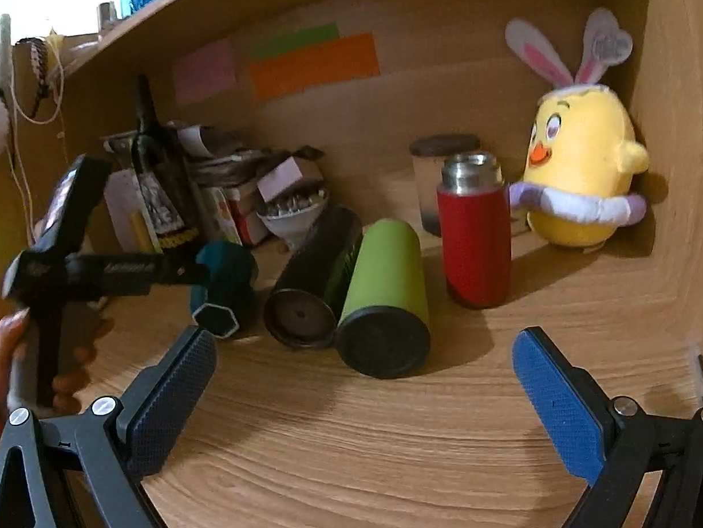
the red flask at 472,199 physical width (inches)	2.3
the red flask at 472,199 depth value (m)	0.257
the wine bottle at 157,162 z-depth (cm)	40.7
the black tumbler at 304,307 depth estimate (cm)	28.2
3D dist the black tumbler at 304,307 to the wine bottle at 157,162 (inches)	11.8
